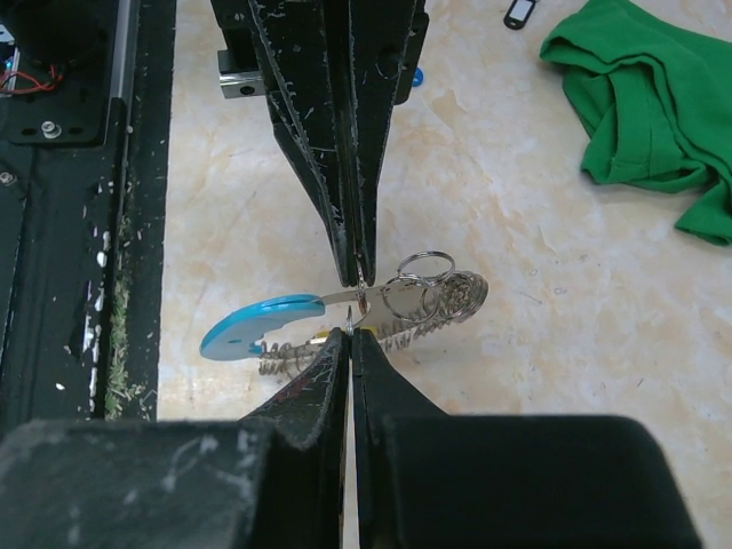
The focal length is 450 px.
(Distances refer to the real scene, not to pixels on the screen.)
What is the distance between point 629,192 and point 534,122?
104mm

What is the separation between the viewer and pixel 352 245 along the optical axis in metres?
0.165

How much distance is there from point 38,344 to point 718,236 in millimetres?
536

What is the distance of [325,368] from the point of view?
105 mm

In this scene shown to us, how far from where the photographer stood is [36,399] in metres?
0.303

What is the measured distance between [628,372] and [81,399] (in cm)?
40.2

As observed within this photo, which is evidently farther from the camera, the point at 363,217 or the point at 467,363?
the point at 467,363

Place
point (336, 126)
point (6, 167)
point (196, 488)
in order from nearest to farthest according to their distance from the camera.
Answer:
point (196, 488), point (336, 126), point (6, 167)

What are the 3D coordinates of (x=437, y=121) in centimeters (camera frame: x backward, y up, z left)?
(-39.8, 13.9, -6.4)

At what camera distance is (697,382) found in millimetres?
346

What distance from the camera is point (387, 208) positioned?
0.369 meters

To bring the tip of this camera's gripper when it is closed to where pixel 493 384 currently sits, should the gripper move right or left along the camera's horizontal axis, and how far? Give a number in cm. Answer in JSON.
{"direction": "right", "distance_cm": 9.9}

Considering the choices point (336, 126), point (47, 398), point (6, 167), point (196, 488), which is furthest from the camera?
point (6, 167)

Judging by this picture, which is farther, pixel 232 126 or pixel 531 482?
pixel 232 126

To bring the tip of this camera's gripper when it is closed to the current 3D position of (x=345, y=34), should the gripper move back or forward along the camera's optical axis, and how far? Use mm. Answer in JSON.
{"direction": "back", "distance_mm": 22}

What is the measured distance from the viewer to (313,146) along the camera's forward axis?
0.143 meters

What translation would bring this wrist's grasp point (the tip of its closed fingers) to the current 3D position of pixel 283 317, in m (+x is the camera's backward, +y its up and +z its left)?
(-0.029, 0.005, 0.029)

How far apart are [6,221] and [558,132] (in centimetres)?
46.2

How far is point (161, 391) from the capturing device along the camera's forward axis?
1.030 feet

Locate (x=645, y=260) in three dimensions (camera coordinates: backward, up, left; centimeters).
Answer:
(-37.4, 1.5, -23.6)

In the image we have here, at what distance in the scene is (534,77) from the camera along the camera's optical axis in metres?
0.422

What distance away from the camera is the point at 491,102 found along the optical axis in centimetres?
40.9

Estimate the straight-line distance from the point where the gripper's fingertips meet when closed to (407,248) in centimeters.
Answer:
21.9

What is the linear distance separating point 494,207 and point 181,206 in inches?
10.12

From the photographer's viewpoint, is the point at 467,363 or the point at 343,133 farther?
the point at 467,363

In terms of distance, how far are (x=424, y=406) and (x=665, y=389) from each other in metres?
0.345

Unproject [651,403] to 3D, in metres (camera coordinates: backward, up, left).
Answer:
(-0.338, -0.095, -0.218)
